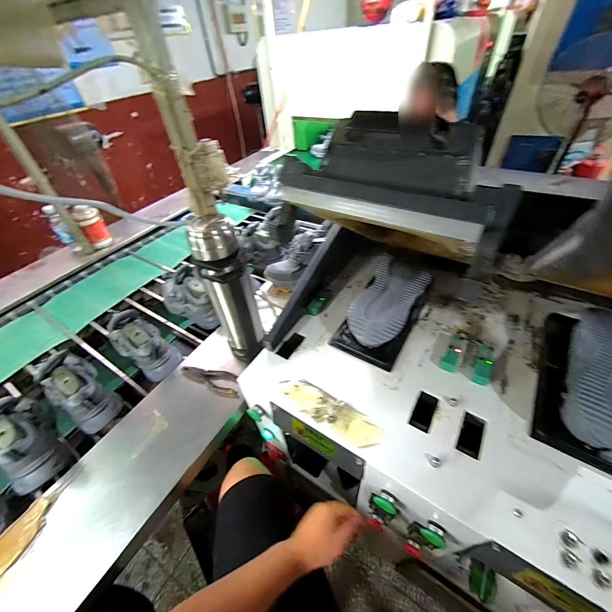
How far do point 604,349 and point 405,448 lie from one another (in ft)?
1.205

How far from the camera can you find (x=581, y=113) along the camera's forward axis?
5.802 ft

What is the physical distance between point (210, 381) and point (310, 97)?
1.977 m

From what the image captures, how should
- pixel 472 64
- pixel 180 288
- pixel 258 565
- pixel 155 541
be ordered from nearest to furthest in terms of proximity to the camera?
pixel 258 565, pixel 180 288, pixel 155 541, pixel 472 64

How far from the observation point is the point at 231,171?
1.939 metres

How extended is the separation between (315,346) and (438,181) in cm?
40.6

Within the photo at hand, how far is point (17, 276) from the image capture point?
1.081 m

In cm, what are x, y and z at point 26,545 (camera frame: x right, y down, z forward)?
(-51.9, 44.5, 52.3)

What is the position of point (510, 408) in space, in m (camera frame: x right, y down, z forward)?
(0.372, 0.187, 0.512)

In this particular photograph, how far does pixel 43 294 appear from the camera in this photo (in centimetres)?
105.5

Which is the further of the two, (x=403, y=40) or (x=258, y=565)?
(x=403, y=40)

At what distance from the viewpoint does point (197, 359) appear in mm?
849

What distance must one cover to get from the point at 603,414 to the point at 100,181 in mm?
1930

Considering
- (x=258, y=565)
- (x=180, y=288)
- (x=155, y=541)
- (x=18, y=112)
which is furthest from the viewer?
(x=18, y=112)

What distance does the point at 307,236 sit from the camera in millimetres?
940

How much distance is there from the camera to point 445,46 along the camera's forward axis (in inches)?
54.55

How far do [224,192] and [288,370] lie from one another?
1.338 m

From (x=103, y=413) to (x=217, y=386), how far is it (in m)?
0.276

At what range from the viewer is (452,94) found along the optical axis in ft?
3.478

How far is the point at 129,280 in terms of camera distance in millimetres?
1290

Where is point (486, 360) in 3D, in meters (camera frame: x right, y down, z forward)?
(0.357, 0.107, 0.556)

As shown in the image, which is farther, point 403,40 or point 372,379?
point 403,40

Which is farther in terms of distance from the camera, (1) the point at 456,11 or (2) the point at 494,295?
(1) the point at 456,11
